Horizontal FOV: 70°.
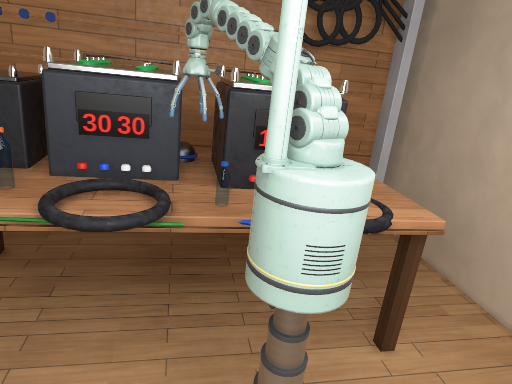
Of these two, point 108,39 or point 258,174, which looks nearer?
point 258,174

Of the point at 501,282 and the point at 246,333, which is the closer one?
the point at 246,333

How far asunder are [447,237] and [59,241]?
3050mm

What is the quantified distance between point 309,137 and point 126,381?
149.2cm

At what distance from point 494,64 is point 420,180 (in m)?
1.080

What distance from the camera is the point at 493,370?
199.6cm

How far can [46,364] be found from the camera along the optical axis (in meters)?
1.720

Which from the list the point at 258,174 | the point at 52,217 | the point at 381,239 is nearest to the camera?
the point at 258,174

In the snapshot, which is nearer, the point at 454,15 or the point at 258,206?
the point at 258,206

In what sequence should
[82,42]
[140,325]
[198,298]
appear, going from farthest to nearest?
1. [82,42]
2. [198,298]
3. [140,325]

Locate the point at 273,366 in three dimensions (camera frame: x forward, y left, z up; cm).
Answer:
(104.8, -5.0, -50.3)

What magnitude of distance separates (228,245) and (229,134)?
1.460m

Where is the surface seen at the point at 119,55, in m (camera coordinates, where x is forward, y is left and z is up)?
(2.943, 1.105, 1.105)

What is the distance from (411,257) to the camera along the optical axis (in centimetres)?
184.9

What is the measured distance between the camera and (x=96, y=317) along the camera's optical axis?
205.7cm

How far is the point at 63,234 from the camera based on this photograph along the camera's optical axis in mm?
2919

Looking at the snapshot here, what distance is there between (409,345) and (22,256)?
8.572 feet

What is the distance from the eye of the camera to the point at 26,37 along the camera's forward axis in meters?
2.777

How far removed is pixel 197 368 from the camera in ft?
5.882

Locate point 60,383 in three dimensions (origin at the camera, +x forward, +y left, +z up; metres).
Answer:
(1.632, 0.878, -0.860)

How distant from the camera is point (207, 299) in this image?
7.614 ft

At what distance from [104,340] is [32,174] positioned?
0.920 metres

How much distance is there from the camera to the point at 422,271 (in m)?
2.972
